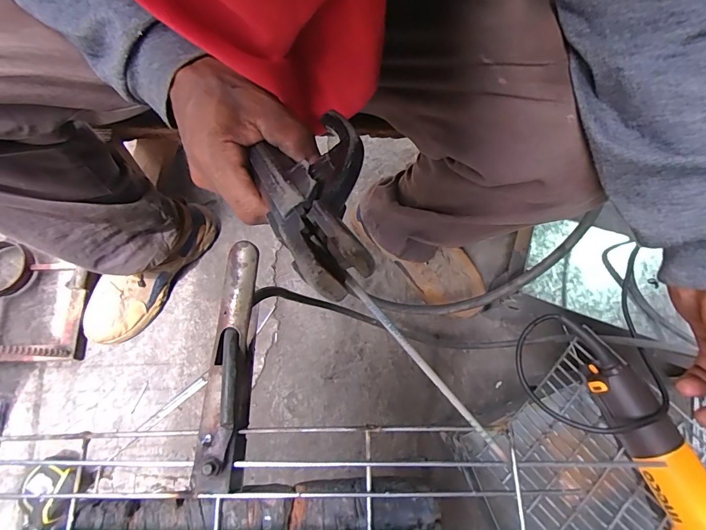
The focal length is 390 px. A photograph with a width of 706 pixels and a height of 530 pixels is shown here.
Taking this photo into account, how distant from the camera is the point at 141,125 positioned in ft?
1.550

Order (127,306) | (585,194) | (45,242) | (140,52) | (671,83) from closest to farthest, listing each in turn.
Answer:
(671,83) < (140,52) < (585,194) < (45,242) < (127,306)

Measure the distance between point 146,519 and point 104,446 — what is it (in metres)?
0.469

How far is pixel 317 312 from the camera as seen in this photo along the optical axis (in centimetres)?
68.5

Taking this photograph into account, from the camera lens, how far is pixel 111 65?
10.57 inches

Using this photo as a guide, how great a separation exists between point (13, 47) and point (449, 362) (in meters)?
0.647

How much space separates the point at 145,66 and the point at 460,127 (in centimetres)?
23.4

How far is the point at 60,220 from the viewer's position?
448 millimetres

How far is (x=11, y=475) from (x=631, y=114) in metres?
0.883

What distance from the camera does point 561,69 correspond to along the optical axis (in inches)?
10.44

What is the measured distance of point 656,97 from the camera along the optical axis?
0.719 ft

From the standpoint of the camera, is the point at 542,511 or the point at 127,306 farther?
the point at 127,306

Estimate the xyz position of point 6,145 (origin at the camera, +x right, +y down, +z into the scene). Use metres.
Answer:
(-0.296, -0.102, 0.330)

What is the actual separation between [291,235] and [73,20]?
0.242 meters

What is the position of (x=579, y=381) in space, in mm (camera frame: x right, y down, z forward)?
(277, 143, 473)

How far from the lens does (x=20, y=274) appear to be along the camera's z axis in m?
0.721

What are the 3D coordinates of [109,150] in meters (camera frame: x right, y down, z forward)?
(-0.299, -0.141, 0.476)

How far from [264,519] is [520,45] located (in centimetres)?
36.5

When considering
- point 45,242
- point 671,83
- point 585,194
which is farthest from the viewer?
point 45,242

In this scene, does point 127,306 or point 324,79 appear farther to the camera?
point 127,306

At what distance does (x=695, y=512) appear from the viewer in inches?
15.35

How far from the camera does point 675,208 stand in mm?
231

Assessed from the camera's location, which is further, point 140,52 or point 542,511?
point 542,511
